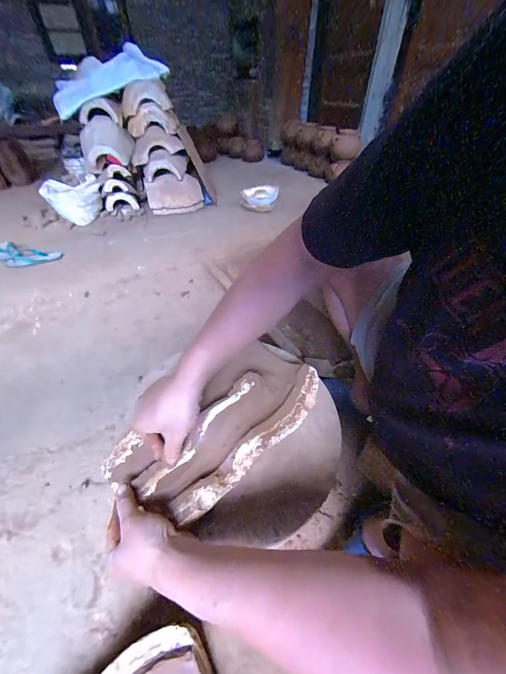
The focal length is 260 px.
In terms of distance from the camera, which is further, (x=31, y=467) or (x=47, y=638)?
(x=31, y=467)

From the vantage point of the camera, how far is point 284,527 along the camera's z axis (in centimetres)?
36.3

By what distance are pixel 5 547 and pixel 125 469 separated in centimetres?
49.5

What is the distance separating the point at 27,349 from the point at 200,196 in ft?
5.053

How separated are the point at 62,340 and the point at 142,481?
0.991 meters

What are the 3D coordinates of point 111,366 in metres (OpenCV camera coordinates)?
(-0.550, 0.116, 1.004)

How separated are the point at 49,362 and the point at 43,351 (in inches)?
3.06

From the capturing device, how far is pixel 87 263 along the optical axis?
62.84 inches

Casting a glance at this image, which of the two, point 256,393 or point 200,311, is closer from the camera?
point 256,393

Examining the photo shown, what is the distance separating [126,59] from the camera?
146.6 centimetres

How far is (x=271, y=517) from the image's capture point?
14.66 inches

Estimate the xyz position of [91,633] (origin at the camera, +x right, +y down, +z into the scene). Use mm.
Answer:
(-299, 550, 480)

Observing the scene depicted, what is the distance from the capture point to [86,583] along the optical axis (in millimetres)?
544

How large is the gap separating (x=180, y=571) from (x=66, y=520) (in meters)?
0.554

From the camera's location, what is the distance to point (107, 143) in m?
1.757

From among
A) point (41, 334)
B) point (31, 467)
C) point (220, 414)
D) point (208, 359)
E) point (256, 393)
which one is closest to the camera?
point (208, 359)

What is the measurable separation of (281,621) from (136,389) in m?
0.775

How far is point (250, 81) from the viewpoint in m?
2.112

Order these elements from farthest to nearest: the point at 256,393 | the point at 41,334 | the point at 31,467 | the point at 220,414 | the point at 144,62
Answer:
1. the point at 144,62
2. the point at 41,334
3. the point at 31,467
4. the point at 256,393
5. the point at 220,414

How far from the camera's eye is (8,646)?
0.479m

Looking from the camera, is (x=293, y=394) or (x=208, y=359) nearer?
(x=208, y=359)

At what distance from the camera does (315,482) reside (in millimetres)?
409

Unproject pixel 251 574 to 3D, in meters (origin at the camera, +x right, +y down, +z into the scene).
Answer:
(-0.001, 0.225, 0.244)
